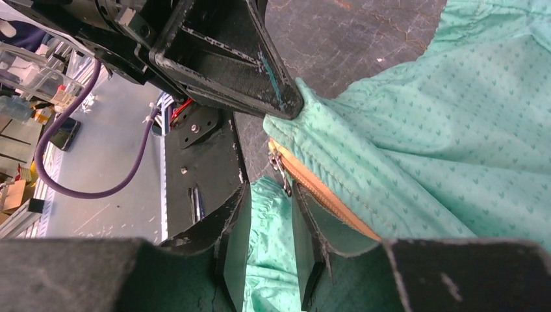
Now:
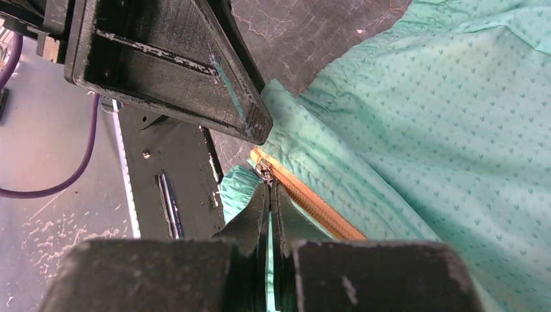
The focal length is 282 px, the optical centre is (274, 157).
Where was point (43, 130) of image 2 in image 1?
[100, 154]
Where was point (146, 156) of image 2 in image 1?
[183, 171]
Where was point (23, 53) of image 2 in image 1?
[97, 92]
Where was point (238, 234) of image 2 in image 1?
on the gripper
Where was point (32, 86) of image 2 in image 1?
[99, 119]
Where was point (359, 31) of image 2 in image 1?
[379, 60]
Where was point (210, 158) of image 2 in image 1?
[239, 172]
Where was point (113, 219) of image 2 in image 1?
[146, 230]
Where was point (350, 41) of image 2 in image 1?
[371, 68]
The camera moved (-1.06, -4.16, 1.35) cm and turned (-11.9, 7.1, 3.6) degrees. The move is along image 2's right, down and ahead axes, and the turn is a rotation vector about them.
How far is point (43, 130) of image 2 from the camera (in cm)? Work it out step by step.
In image 1: (100, 154)
Lens distortion: small
Corrected for the turn = (100, 154) rotated by (11.9, -7.1, -3.6) degrees = (41, 105)
Parallax in y = 105 - 130 = -25 px
Pixels from centre = 105 - 157 = -52 px
Depth = (focal length * move down - pixels from centre * move ahead) / parallax = (282 * (-4.16) - (-52) * 1.35) / (-25) = (-1173.12 - (-70.2)) / (-25) = -1102.92 / (-25) = 44.1 cm
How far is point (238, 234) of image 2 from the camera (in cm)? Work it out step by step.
In image 1: it moves with the camera, so can't triangulate
Estimated depth ≈ 8.1 cm
